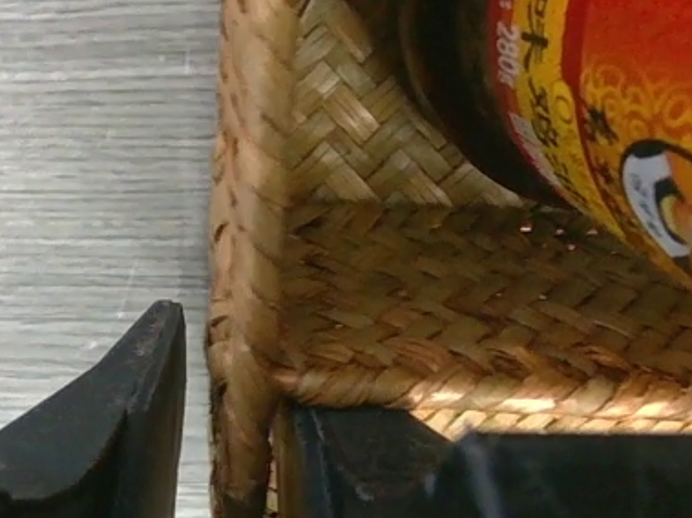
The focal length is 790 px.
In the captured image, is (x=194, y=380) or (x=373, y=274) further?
(x=194, y=380)

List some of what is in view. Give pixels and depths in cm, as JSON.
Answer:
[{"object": "red-lidded jar", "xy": [669, 61], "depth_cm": 8.1}]

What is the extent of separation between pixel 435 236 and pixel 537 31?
0.051 metres

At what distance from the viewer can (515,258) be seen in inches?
5.53

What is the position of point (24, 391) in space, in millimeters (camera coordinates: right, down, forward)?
(-68, 28, 161)

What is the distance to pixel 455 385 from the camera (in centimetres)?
10.1

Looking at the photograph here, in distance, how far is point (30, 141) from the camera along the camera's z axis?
5.46 inches

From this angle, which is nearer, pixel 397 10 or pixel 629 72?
pixel 629 72

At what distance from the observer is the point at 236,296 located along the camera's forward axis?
0.315 feet

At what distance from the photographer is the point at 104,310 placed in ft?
0.508

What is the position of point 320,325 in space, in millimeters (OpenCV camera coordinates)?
(-4, 9, 109)

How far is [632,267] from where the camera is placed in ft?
0.456

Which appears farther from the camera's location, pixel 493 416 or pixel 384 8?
pixel 384 8

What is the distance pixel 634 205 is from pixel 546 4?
0.027 meters

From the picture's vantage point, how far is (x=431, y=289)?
125 mm

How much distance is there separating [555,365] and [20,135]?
0.324 feet

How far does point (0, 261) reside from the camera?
14.8cm
